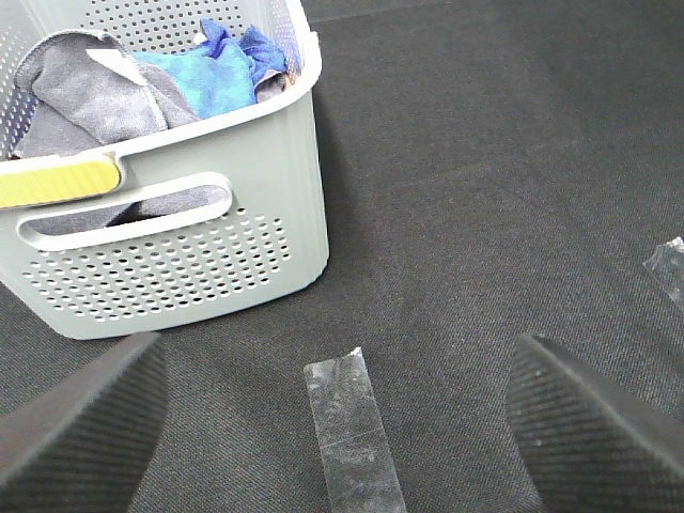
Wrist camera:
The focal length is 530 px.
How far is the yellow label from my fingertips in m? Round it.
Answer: 0.21
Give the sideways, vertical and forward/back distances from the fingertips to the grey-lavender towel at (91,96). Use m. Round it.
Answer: left: 0.19, up: 0.02, forward: 0.33
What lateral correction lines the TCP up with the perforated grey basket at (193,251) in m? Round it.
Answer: left: 0.09
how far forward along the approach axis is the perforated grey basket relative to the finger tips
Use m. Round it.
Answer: 0.22
